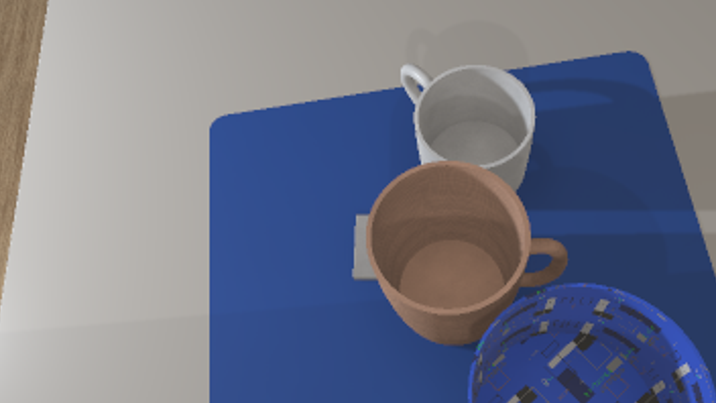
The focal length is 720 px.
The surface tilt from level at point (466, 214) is 86°.
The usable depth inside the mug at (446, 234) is 12cm.
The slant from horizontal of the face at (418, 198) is 88°.
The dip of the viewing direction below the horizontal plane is 66°.
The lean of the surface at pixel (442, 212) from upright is 4°.
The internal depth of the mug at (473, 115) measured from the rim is 8cm.
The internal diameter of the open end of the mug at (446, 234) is 9cm.
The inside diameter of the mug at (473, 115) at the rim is 8cm.
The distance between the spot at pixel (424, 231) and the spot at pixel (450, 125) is 11cm.
